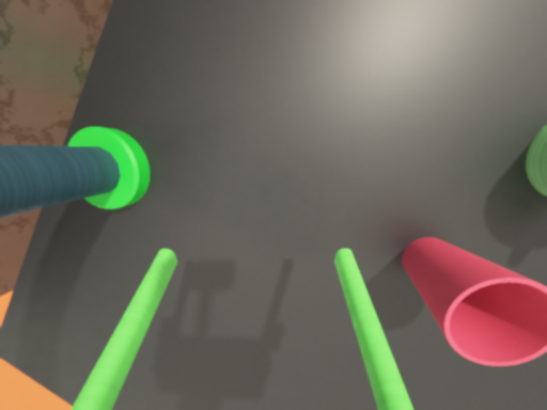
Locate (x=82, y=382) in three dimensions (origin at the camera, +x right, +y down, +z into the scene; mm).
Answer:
(-315, 294, 353)

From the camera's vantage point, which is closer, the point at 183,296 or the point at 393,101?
the point at 393,101

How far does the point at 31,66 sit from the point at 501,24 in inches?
19.57

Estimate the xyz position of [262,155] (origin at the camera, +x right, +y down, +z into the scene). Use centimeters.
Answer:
(-1.2, -5.2, 22.5)

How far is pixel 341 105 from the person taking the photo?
0.668ft

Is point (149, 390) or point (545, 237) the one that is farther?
point (149, 390)

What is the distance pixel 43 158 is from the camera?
166 mm

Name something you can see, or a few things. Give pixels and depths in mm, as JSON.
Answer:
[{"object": "cup", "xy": [487, 311], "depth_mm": 173}]

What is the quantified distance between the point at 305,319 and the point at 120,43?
0.368m

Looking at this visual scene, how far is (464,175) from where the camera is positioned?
203 millimetres

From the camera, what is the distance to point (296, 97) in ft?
0.681

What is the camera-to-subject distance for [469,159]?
0.653ft

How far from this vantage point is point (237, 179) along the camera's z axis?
235 mm

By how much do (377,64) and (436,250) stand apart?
0.570ft

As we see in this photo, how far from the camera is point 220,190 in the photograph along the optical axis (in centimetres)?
24.1

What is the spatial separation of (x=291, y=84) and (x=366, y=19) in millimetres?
81

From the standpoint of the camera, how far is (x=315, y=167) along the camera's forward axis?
220 millimetres
